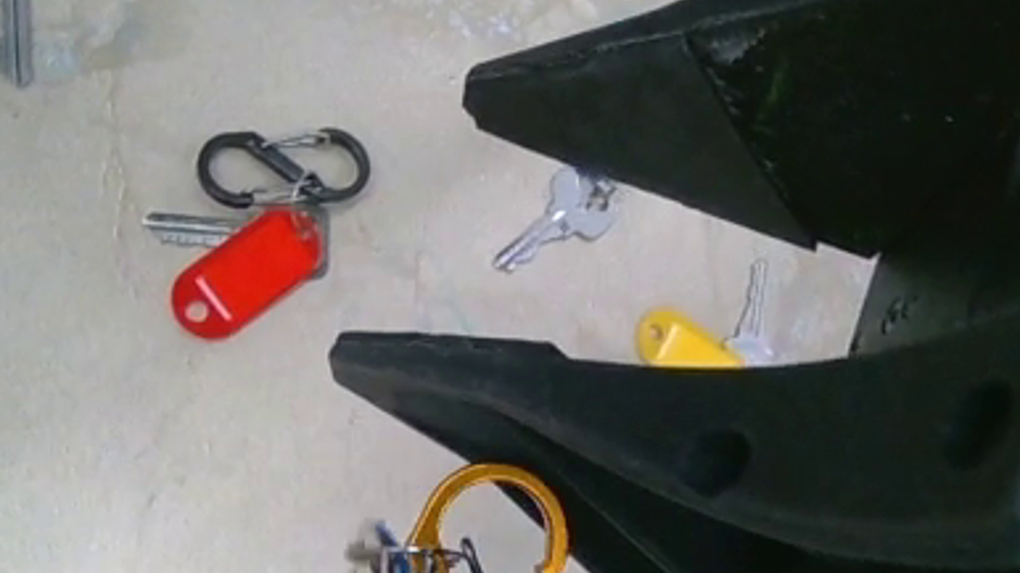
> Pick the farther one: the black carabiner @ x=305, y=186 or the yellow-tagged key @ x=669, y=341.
yellow-tagged key
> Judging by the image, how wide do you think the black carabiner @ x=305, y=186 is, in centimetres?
1.8
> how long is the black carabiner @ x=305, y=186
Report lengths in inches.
2.0
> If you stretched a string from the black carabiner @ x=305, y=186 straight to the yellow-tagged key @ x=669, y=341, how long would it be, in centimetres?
14.0
